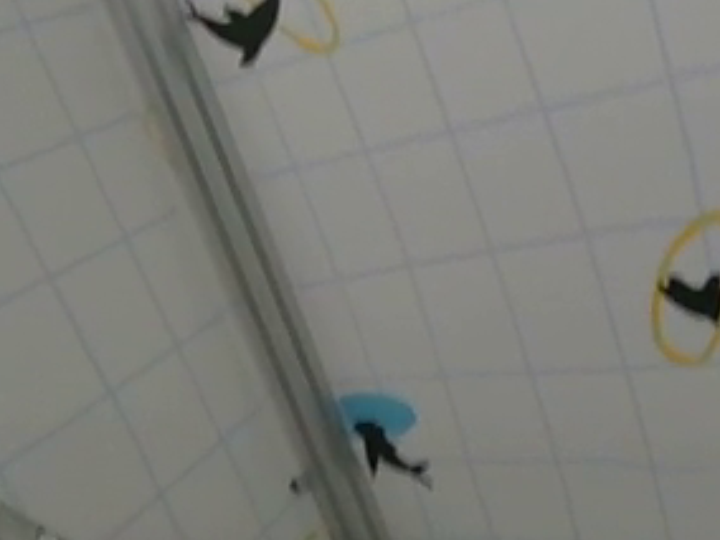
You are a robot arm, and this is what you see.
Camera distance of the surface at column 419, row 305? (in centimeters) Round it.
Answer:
about 72 cm
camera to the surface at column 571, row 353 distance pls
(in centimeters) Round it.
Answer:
about 67 cm
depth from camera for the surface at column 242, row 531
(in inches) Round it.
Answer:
about 30 in
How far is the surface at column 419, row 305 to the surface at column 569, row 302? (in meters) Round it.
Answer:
about 0.12 m
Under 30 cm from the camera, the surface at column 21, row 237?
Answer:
no
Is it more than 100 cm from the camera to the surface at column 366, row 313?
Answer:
no
